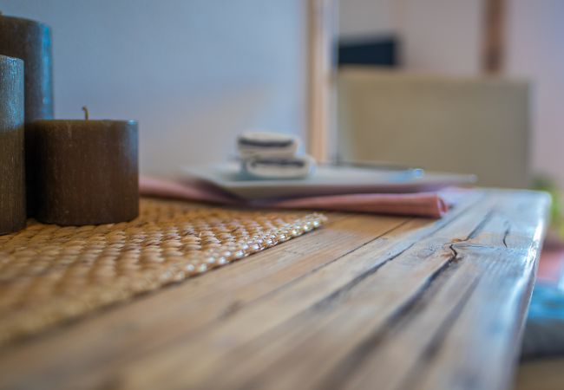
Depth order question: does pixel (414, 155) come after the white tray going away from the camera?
Yes

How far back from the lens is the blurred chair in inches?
60.2 in

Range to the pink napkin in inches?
32.7 in

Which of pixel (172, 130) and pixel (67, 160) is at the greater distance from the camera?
Pixel (172, 130)

